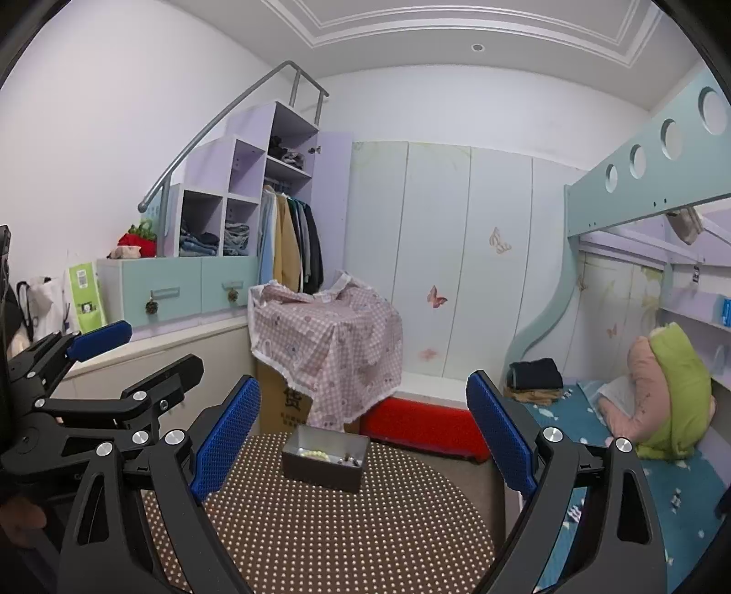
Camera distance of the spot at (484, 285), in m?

Around 1.563 metres.

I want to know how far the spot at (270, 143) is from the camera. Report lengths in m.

1.391 metres from the camera.

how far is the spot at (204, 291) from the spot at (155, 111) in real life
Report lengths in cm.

The distance is about 99.4 centimetres.

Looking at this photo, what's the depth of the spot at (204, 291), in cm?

108.7 centimetres from the camera.

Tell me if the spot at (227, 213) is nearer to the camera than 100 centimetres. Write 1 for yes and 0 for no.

0

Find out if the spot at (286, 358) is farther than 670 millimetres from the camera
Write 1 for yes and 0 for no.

1

